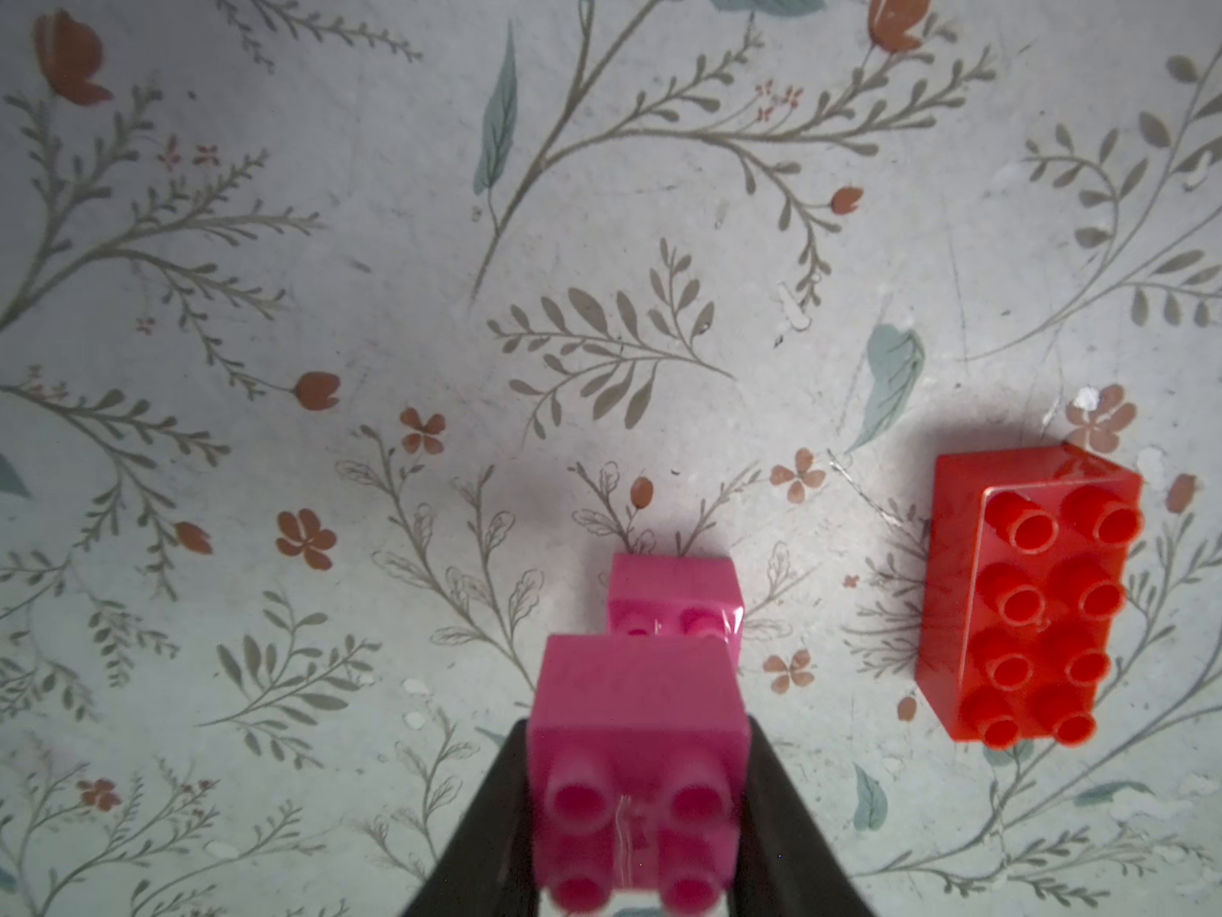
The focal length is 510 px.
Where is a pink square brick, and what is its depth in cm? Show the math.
Location: (670, 597)
Opposite edges: (608, 599), (743, 614)
Span in the image = √((743 − 608)² + (614 − 599)²) = 136 px
Real span ≈ 3.1 cm
Depth = focal length × real span ÷ span in the image = 510 × 3.1 ÷ 136 = 11.6 cm
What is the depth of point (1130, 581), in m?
0.13
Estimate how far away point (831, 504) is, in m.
0.13
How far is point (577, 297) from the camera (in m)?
0.11
